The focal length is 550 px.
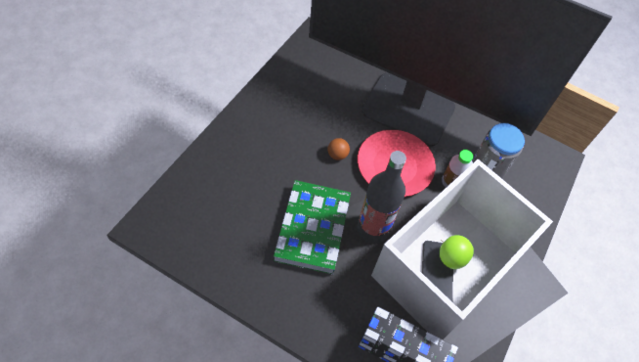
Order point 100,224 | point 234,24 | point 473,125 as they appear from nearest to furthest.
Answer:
point 473,125, point 100,224, point 234,24

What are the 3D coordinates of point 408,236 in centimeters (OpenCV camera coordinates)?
(18.8, 11.6, 114.8)

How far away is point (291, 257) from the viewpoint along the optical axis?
3.898ft

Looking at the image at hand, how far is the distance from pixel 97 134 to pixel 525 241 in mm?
1841

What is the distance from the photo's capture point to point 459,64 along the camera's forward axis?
1.244 m

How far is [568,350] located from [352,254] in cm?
126.0

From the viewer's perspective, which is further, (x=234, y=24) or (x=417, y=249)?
(x=234, y=24)

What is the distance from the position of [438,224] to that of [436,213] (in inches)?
3.16

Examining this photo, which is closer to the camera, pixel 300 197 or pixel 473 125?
pixel 300 197

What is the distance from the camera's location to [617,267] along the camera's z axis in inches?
87.24

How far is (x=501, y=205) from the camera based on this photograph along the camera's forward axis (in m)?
1.196

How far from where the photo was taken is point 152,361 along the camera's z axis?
75.57 inches

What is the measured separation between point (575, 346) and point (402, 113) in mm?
1251

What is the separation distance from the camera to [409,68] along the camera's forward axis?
1332 mm

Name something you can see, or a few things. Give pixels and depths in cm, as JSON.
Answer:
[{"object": "book", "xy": [313, 227], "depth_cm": 122.8}, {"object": "bottle", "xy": [457, 167], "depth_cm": 126.4}, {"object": "box", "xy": [408, 347], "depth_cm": 104.1}, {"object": "ball", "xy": [338, 149], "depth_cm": 131.6}]

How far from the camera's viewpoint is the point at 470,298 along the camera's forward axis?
1195 millimetres

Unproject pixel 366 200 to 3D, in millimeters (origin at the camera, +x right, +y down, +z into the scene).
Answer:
(98, 39, 1135)

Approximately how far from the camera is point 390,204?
1091 millimetres
